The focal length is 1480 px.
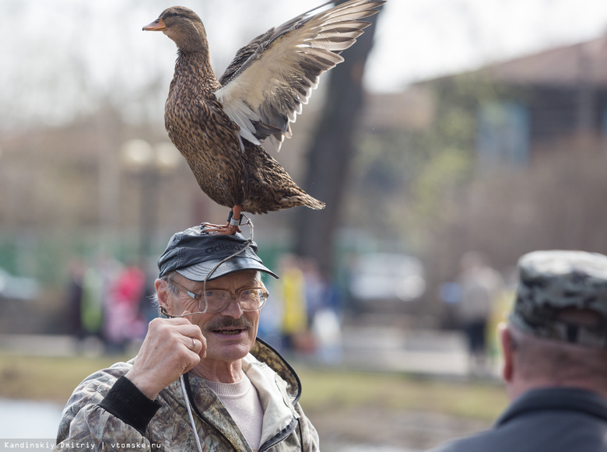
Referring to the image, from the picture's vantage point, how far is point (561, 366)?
3.62m

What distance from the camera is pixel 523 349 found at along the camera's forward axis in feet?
12.2

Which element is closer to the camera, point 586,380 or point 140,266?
point 586,380

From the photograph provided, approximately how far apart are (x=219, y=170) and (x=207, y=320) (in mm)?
547

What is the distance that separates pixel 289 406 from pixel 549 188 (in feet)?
115

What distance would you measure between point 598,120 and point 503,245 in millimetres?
9957

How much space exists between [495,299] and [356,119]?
15.0ft

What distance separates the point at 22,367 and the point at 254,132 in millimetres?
19736

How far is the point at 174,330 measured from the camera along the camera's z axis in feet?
14.9

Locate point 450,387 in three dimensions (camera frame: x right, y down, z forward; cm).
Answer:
(224, 244, 2239)

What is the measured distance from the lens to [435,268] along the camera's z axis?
42.0m

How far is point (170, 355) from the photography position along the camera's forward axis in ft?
14.6

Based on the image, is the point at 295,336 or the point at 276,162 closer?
the point at 276,162

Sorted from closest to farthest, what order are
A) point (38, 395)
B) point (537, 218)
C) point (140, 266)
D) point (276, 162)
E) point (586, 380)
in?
point (586, 380) → point (276, 162) → point (38, 395) → point (140, 266) → point (537, 218)

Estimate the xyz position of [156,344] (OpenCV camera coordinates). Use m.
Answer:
(-0.45, 0.36, 4.50)

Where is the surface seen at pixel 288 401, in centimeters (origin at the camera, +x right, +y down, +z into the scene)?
(-6, 64, 539)

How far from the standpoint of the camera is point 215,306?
17.1 feet

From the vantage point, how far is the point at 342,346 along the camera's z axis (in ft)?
120

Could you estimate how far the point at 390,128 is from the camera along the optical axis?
51094 millimetres

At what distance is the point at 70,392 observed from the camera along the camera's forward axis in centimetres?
2002

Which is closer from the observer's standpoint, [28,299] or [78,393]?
[78,393]

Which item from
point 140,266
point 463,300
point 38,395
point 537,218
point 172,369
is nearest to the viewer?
point 172,369

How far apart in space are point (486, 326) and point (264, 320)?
5.23 meters
